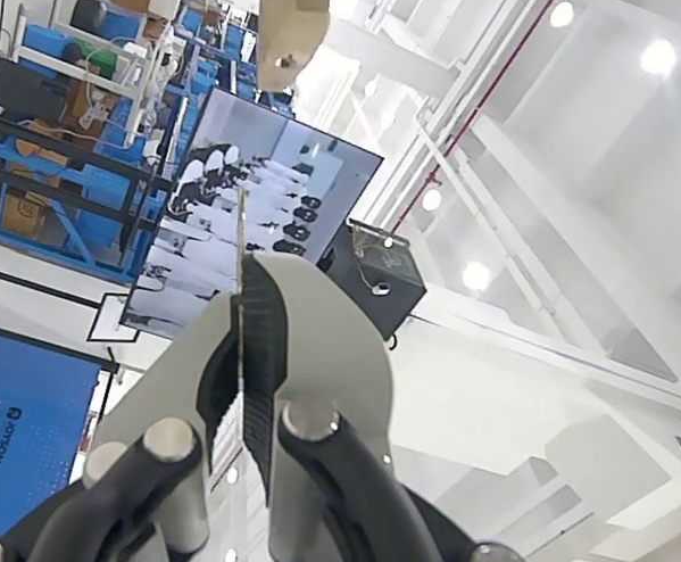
1. camera to pixel (649, 147) distance pls
Measure in m.
Pixel (649, 147) is at a depth of 4.26 m.
2. Hey, which is nearer the camera, pixel (354, 170) or pixel (421, 155)?
Of pixel (354, 170) and pixel (421, 155), the one in front from the camera's view is pixel (354, 170).
3. Estimate the distance from the camera to pixel (85, 423). Measure in m.
The camera sees pixel (85, 423) at a depth of 3.12 m.
4. Is pixel (34, 56) less than 4 m away from where the picture was taken? Reply YES or NO.
YES
5. Is pixel (564, 176) nearer than 3 m to the camera or not? Reply YES or NO.
NO
6. Find the distance between pixel (101, 283) and the camera. Measure in m.
Along the camera's viewing axis, pixel (101, 283) is 2.89 m out.
7. What's the length of the vector from pixel (101, 283) to pixel (34, 56) (m)?
A straight line from pixel (101, 283) to pixel (34, 56) would be 1.24 m long.
